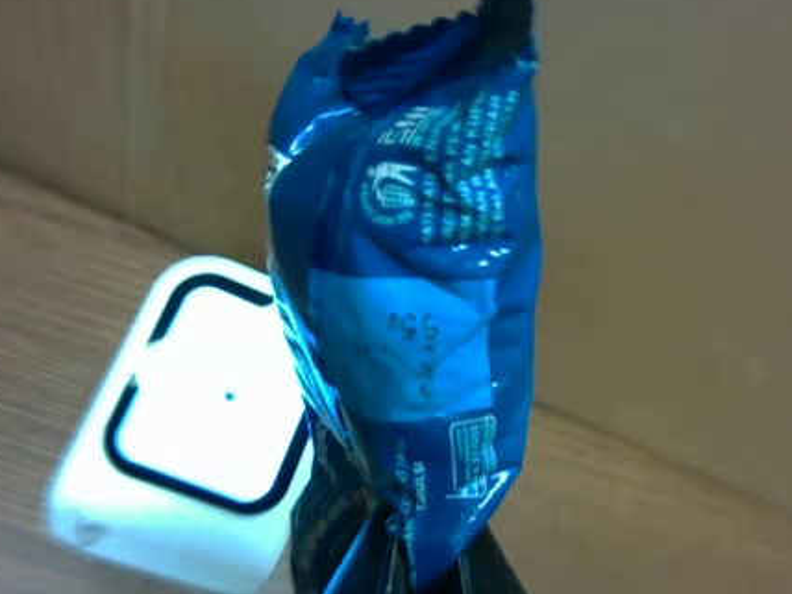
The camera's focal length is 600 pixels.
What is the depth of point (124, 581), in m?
0.258
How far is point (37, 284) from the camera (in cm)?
30.2
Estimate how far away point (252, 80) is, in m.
0.246
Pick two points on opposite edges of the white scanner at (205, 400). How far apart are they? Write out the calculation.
Physical size ≈ 13.7 cm
Edges: (148, 571), (249, 270)
Size in pixels = √((249 − 148)² + (571 − 270)²) = 317 px
